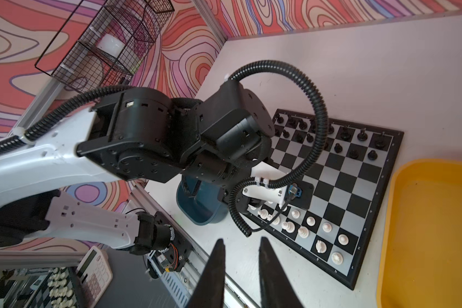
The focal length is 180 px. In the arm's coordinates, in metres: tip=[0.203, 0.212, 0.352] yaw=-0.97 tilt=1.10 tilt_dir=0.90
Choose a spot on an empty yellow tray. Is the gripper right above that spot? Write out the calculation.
Empty yellow tray: at (442, 235)
Going straight down, the gripper lands at: (326, 259)
Gap right in the image ≈ 0.173 m
Gap up in the image ≈ 0.027 m
Image right, in the arm's axes = (cos(yaw), sin(yaw)) = (cos(-0.97), sin(-0.97)) = (0.565, -0.825)
Image up, in the arm's axes = (-sin(yaw), cos(yaw)) = (0.825, 0.565)
Move = gap right * image right + gap up * image up = 0.173 * (0.565, -0.825) + 0.027 * (0.825, 0.565) = (0.120, -0.127) m
New position = tip + move = (0.203, 0.212) + (0.120, -0.127) = (0.323, 0.085) m
Length of the move = sqrt(0.120^2 + (-0.127)^2) = 0.175 m
Lined up (within 0.02 m)? 0.175 >= 0.02, so no
